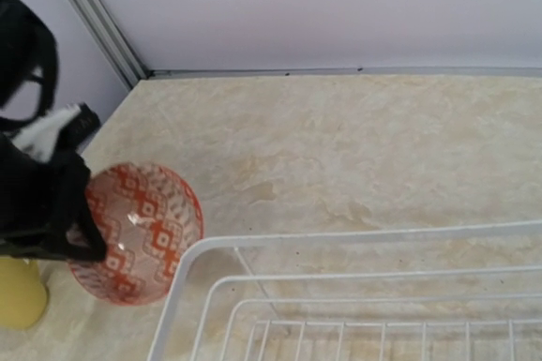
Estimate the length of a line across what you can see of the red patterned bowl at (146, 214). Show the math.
True size: about 12.0 cm
Edges: (123, 304), (155, 164)
Apparent size = sqrt((155 - 123)^2 + (304 - 164)^2) = 144 px
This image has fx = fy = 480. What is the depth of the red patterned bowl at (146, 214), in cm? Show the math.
Distance = focal length * true size / apparent size = 480 * 12.0 / 144 = 40.0 cm
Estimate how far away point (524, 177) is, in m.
0.402
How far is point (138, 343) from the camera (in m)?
0.415
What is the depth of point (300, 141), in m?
0.529
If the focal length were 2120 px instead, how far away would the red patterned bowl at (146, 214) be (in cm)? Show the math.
Distance = focal length * true size / apparent size = 2120 * 12.0 / 144 = 176.7 cm
